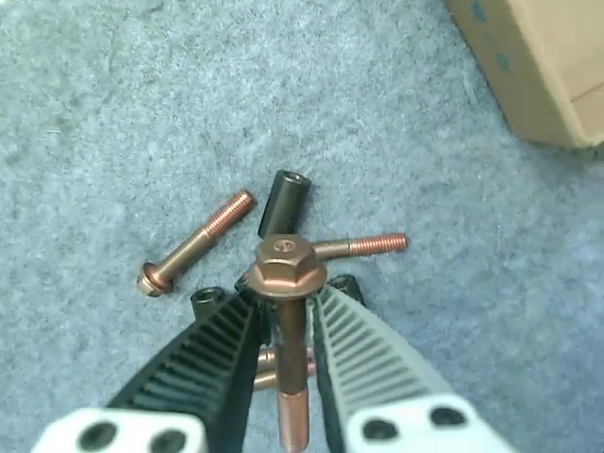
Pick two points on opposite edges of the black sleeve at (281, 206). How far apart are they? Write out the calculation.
Real size ≈ 1.7 cm
Edges: (267, 202), (300, 213)
Size in the image = √((300 − 267)² + (213 − 202)²) = 35 px
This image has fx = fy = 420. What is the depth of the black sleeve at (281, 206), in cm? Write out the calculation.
Distance from the camera = focal length × real size / size in the image = 420 × 1.7 / 35 = 20.4 cm
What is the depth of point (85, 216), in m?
0.226
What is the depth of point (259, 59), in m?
0.200
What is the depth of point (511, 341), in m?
0.230
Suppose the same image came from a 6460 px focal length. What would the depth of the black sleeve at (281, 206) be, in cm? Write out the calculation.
Distance from the camera = focal length × real size / size in the image = 6460 × 1.7 / 35 = 313.8 cm
